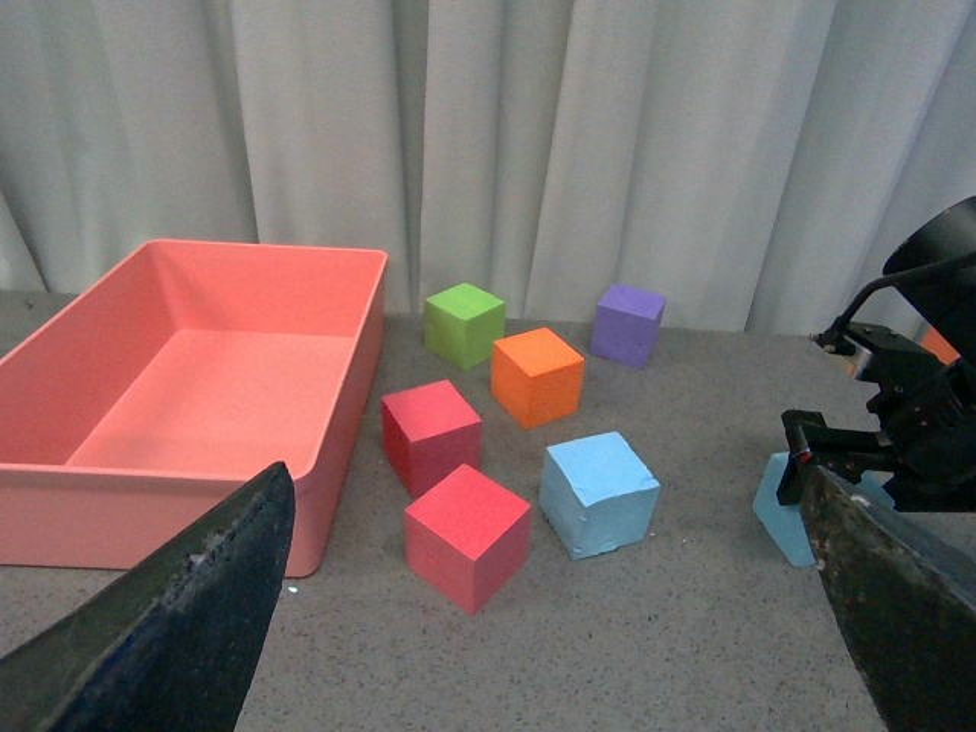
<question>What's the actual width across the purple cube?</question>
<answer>64 millimeters</answer>
